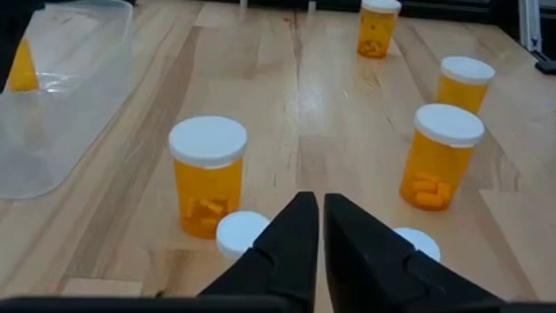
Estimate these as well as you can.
depth from camera for pixel (397, 91)
Answer in mm. No need to be exact. Tell me briefly. Around 491 mm.
In this photo, does pixel (525, 139) lie less than 800 mm from the point the shot was taken from? Return a boolean. true
depth of pixel (309, 7)
Answer in mm. No need to be exact. Tell me briefly. I'd say 714 mm.
Estimate depth: pixel (451, 29). Answer in mm. No need to be exact. Tell me briefly. 700 mm from the camera.
